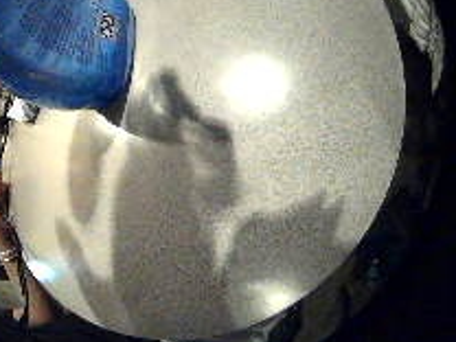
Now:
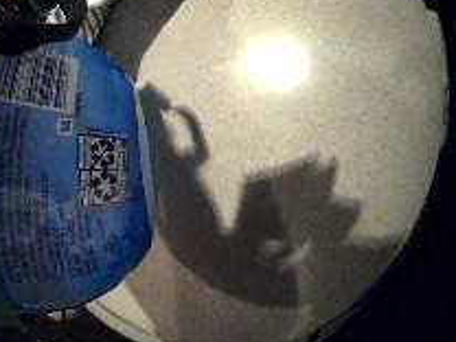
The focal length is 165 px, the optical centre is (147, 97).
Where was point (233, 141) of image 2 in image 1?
[156, 1]
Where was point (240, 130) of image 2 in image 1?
out of view
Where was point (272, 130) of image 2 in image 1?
out of view
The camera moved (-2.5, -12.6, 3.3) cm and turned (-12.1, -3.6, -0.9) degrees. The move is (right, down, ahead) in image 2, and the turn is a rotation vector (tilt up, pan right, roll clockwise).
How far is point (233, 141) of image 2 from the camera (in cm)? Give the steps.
Match in image 1: (156, 1)
Lens distortion: too large to triangulate
Estimated depth ≈ 7.3 cm
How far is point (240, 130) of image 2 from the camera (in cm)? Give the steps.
Match in image 1: out of view, so can't triangulate
Estimated depth ≈ 7.2 cm
